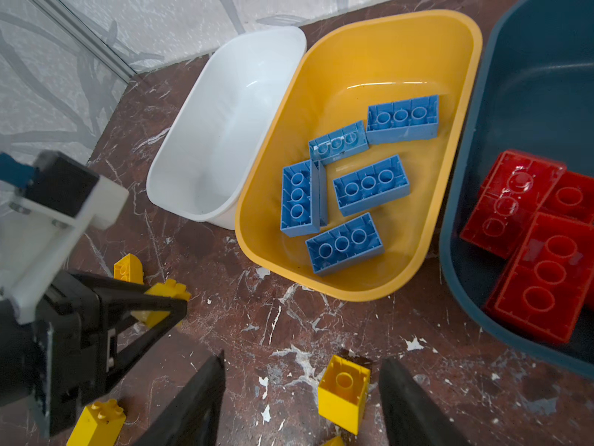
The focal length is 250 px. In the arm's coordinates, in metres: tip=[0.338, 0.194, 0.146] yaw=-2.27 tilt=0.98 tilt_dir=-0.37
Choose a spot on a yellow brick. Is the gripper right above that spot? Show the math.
Yellow brick: pixel (343, 386)
Where the gripper would land: (366, 357)
Error right in the image ≈ -0.016 m
Error up in the image ≈ -0.017 m
Image right, in the arm's axes = (cos(yaw), sin(yaw)) = (cos(-2.27), sin(-2.27)) = (-0.644, -0.765)
Image up, in the arm's axes = (-sin(yaw), cos(yaw)) = (0.765, -0.644)
Move = error right × image right + error up × image up = -0.016 × (-0.644, -0.765) + (-0.017) × (0.765, -0.644) = (-0.003, 0.023) m
Target = tip + move = (0.338, 0.194) + (-0.003, 0.023) = (0.335, 0.217) m
Distance to move = √((-0.003)² + 0.023²) = 0.023 m
Lined up (within 0.02 m)? 0.023 ≥ 0.02, so no
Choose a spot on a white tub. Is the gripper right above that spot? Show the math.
White tub: pixel (202, 164)
Where the gripper would land: (366, 357)
Error right in the image ≈ -0.209 m
Error up in the image ≈ 0.237 m
Image right, in the arm's axes = (cos(yaw), sin(yaw)) = (cos(-2.27), sin(-2.27)) = (-0.644, -0.765)
Image up, in the arm's axes = (-sin(yaw), cos(yaw)) = (0.765, -0.644)
Move = error right × image right + error up × image up = -0.209 × (-0.644, -0.765) + 0.237 × (0.765, -0.644) = (0.316, 0.007) m
Target = tip + move = (0.338, 0.194) + (0.316, 0.007) = (0.654, 0.201) m
Distance to move = √(0.316² + 0.007²) = 0.316 m
Lined up (within 0.02 m)? 0.316 ≥ 0.02, so no
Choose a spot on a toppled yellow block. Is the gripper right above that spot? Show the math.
Toppled yellow block: pixel (127, 268)
Where the gripper would land: (366, 357)
Error right in the image ≈ -0.306 m
Error up in the image ≈ 0.102 m
Image right, in the arm's axes = (cos(yaw), sin(yaw)) = (cos(-2.27), sin(-2.27)) = (-0.644, -0.765)
Image up, in the arm's axes = (-sin(yaw), cos(yaw)) = (0.765, -0.644)
Move = error right × image right + error up × image up = -0.306 × (-0.644, -0.765) + 0.102 × (0.765, -0.644) = (0.275, 0.168) m
Target = tip + move = (0.338, 0.194) + (0.275, 0.168) = (0.613, 0.362) m
Distance to move = √(0.275² + 0.168²) = 0.322 m
Lined up (within 0.02 m)? 0.322 ≥ 0.02, so no
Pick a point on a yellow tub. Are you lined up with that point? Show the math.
Yellow tub: pixel (397, 58)
Where the gripper would land: (366, 357)
Error right in the image ≈ 0.070 m
Error up in the image ≈ 0.262 m
Image right, in the arm's axes = (cos(yaw), sin(yaw)) = (cos(-2.27), sin(-2.27)) = (-0.644, -0.765)
Image up, in the arm's axes = (-sin(yaw), cos(yaw)) = (0.765, -0.644)
Move = error right × image right + error up × image up = 0.070 × (-0.644, -0.765) + 0.262 × (0.765, -0.644) = (0.155, -0.222) m
Target = tip + move = (0.338, 0.194) + (0.155, -0.222) = (0.493, -0.028) m
Distance to move = √(0.155² + (-0.222)²) = 0.271 m
Lined up (within 0.02 m)? 0.271 ≥ 0.02, so no
